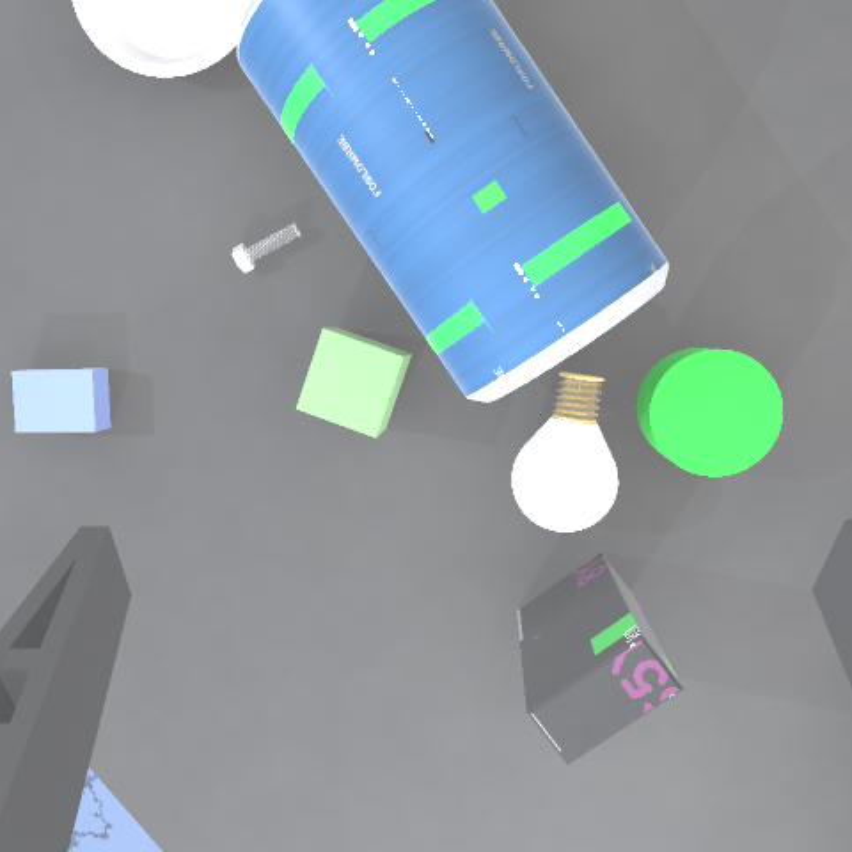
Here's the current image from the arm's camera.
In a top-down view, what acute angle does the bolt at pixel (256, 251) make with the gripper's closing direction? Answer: 26°
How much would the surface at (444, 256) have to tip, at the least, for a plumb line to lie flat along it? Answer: 61°
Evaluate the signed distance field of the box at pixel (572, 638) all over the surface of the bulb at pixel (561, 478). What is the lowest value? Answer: 0.5 inches
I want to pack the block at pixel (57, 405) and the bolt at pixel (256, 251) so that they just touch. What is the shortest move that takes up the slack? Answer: 2.3 inches
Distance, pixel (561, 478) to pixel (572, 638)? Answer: 1.8 inches
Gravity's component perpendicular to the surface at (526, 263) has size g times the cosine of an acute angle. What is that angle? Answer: 0°
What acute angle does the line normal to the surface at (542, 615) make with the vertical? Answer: 90°
